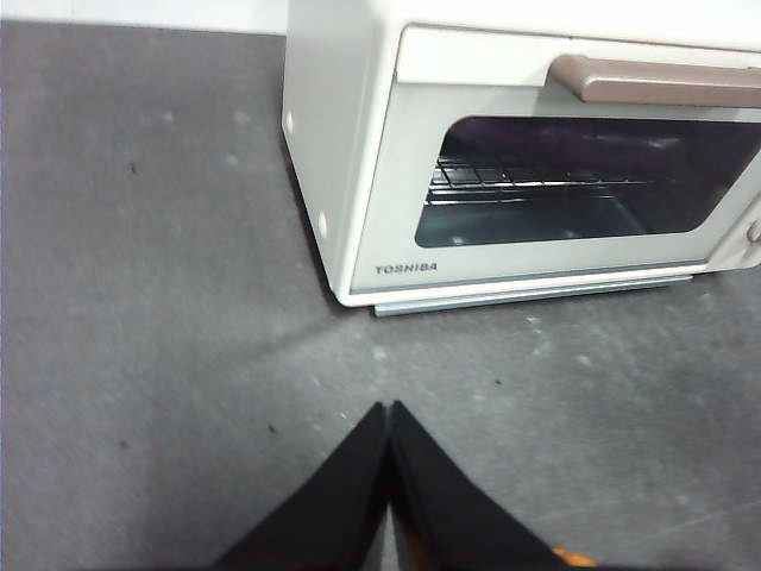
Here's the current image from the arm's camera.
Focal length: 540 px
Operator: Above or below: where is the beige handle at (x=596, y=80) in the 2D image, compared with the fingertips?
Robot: above
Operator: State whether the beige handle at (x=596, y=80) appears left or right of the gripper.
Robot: right
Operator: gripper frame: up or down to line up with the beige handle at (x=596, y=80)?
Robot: up
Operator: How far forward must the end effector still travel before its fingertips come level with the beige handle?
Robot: 0.142 m
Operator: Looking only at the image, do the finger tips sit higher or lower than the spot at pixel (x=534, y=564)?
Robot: higher
